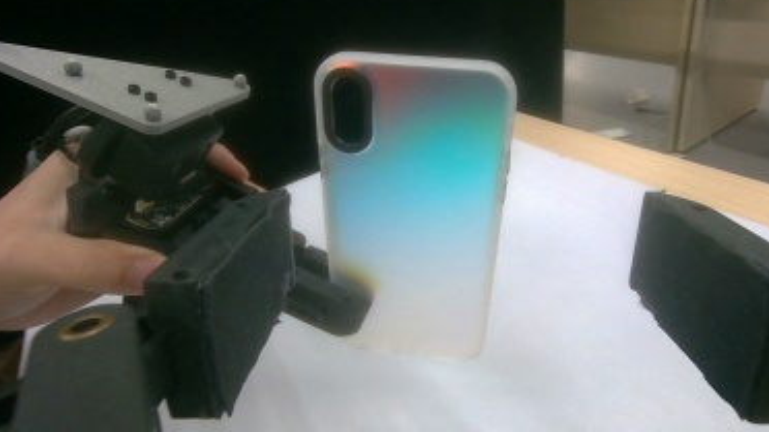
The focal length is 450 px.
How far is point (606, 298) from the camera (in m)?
0.300
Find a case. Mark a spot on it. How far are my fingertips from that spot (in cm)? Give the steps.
Where the fingertips would meet: at (457, 219), depth: about 11.2 cm
Case: at (412, 205), depth: about 18.2 cm
Forward = object depth - fingertip depth = 18.2 - 11.2 = 7.0 cm
Right of the fingertips: about -1.3 cm
Down from the fingertips: about -0.1 cm
Straight-line distance = sqrt(forward^2 + right^2 + down^2) = sqrt(7.0^2 + (-1.3)^2 + (-0.1)^2) = 7.1 cm
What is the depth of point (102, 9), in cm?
88.5
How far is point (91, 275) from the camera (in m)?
0.170
